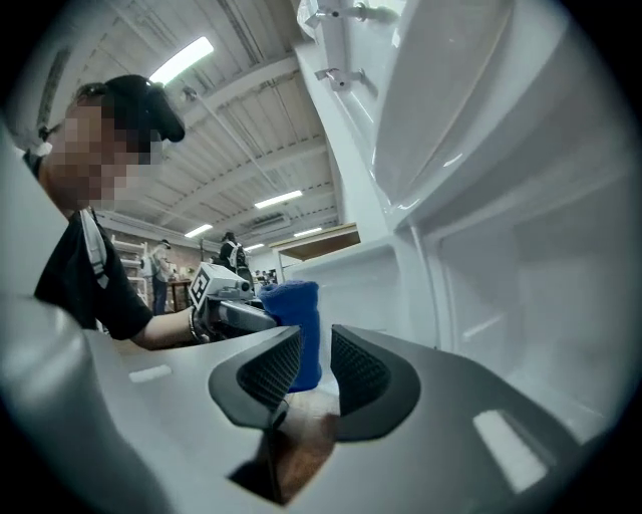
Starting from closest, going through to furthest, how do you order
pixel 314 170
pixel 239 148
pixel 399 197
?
pixel 399 197, pixel 239 148, pixel 314 170

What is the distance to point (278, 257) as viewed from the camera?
1429 millimetres

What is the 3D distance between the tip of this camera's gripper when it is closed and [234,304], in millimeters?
146

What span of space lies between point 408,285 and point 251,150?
3463mm

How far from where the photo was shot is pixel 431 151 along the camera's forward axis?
0.263 ft

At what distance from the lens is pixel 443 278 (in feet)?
0.543

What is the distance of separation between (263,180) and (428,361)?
3.996 metres

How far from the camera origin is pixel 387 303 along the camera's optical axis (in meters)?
0.252

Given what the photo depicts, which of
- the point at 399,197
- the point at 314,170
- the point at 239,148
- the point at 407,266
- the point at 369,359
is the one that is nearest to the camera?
the point at 369,359

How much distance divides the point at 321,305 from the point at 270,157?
3358mm

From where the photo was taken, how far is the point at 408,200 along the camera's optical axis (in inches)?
5.50

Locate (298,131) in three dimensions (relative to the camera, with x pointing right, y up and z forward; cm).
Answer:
(-39.8, 228.9, 239.0)

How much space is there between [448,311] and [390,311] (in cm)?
10.3

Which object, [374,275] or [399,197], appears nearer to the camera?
[399,197]

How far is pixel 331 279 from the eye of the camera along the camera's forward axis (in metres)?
0.335

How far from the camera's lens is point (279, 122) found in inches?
83.75

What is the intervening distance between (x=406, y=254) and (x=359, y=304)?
0.142 m

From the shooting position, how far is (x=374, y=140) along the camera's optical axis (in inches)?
4.39

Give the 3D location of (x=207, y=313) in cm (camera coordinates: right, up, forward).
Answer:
(-17.0, -9.0, 19.1)

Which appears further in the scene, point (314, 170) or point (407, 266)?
point (314, 170)

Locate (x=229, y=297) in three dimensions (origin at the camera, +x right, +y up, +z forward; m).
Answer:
(-0.147, -0.071, 0.222)

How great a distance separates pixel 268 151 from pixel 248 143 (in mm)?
447

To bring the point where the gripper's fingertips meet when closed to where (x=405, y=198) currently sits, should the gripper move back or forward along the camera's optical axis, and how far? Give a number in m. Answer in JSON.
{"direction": "forward", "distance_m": 0.037}

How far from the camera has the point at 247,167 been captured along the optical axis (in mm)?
2837

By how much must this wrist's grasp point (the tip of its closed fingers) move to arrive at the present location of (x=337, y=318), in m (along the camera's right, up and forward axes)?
(0.046, -0.092, 0.218)

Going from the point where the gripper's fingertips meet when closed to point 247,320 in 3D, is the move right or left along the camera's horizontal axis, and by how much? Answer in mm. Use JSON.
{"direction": "left", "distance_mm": 85}

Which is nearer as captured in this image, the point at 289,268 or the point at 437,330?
the point at 437,330
